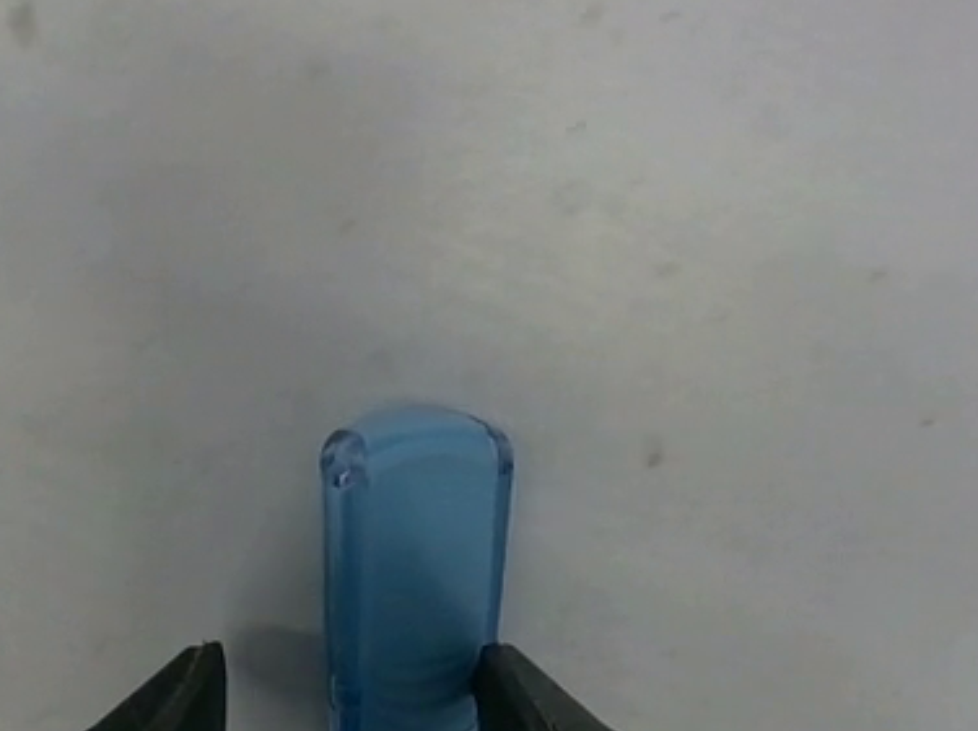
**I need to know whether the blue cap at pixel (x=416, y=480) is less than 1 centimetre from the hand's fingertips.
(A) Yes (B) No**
(B) No

